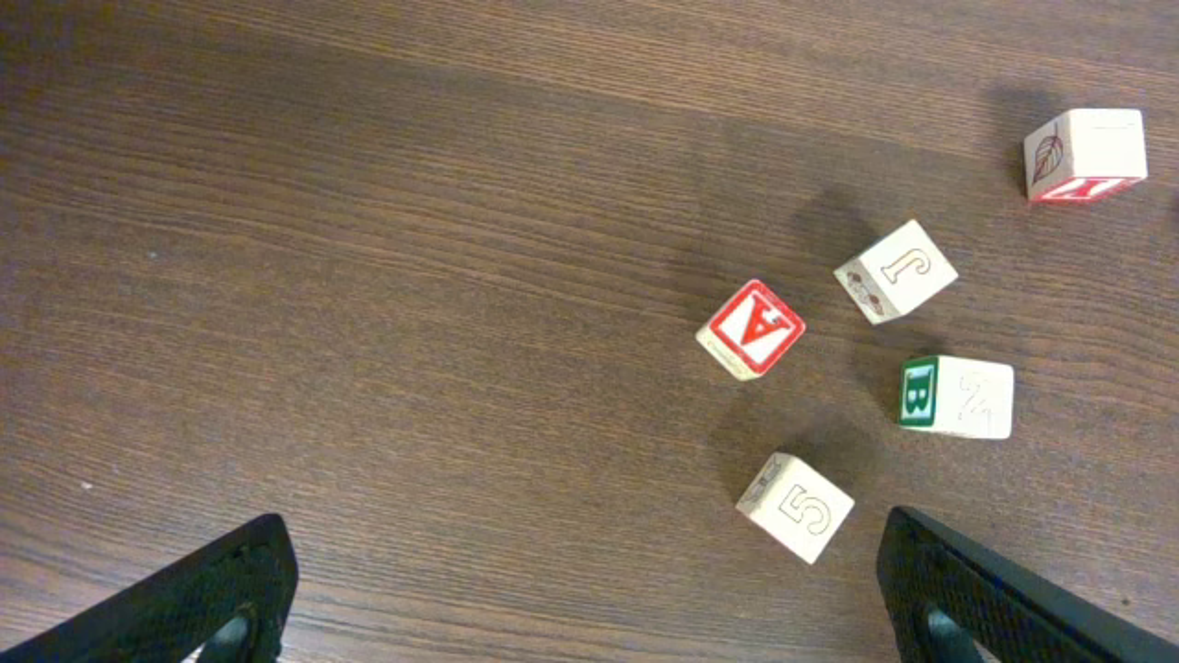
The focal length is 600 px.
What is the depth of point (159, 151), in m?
0.29
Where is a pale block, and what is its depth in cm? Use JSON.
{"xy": [756, 328], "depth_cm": 24.3}
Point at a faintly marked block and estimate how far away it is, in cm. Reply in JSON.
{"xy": [898, 273], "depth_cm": 24.6}
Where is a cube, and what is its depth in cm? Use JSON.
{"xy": [1087, 148], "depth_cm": 25.4}
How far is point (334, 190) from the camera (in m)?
0.29
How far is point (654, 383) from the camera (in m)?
0.27
